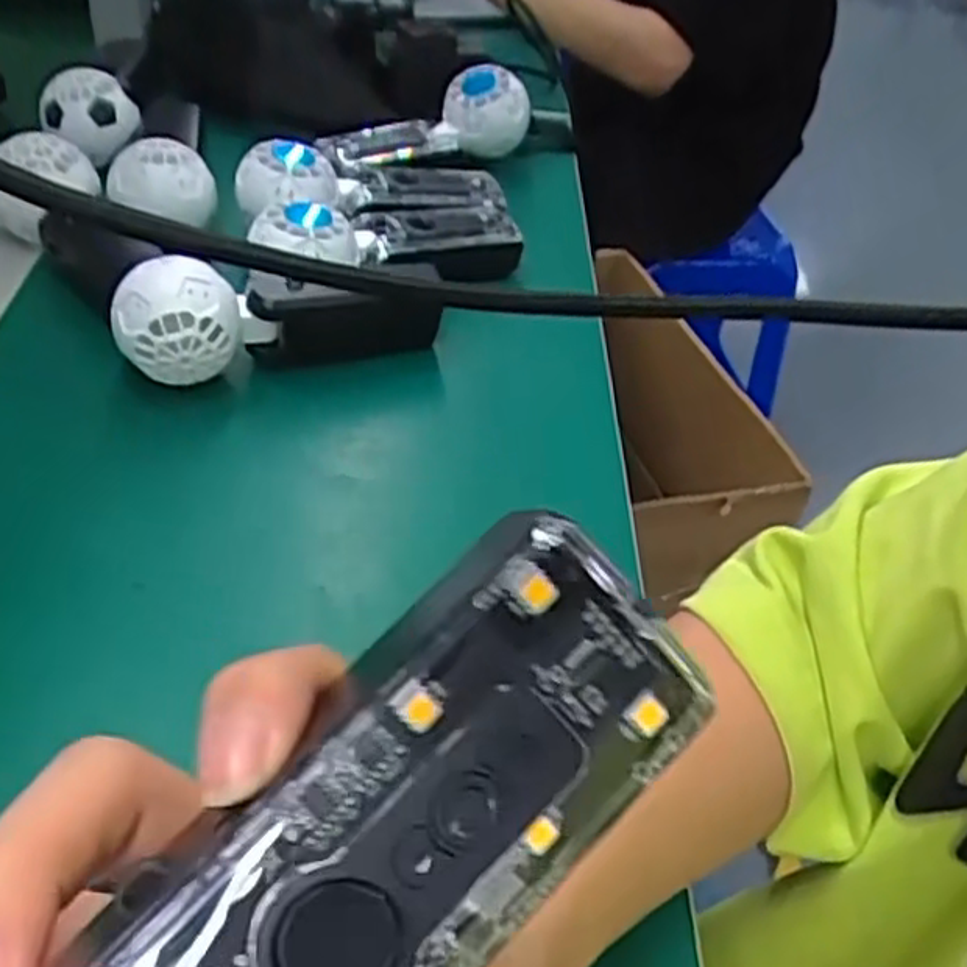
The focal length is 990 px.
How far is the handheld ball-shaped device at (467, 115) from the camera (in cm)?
71.9
